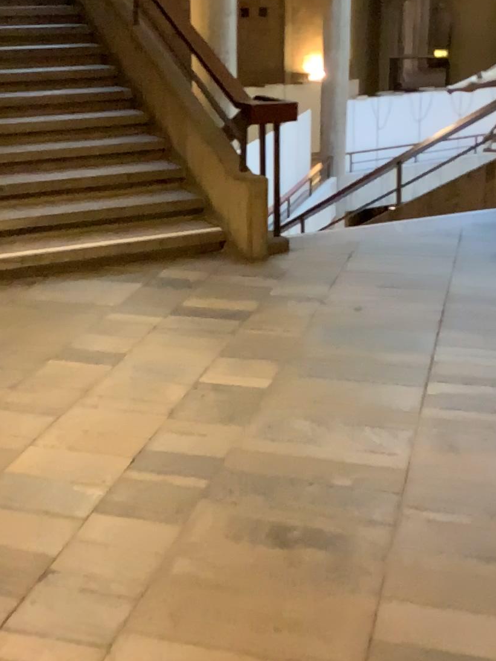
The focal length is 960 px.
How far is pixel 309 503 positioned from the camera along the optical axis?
302 centimetres

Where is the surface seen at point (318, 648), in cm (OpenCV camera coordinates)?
(17, 76, 237)

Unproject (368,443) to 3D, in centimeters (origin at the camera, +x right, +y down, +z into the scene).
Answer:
(42, 39, 339)

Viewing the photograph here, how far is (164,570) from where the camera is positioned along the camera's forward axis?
8.78ft

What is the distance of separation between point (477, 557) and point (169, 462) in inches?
42.3

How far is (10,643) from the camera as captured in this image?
2385 millimetres

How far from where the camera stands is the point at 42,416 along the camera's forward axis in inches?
143

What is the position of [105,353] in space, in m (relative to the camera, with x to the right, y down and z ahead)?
(-0.63, 0.10, 4.26)

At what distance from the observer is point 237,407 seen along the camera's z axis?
3687mm

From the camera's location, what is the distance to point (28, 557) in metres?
2.74

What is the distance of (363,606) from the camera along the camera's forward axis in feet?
8.27

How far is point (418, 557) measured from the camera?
273 centimetres

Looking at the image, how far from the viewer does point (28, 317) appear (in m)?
4.74
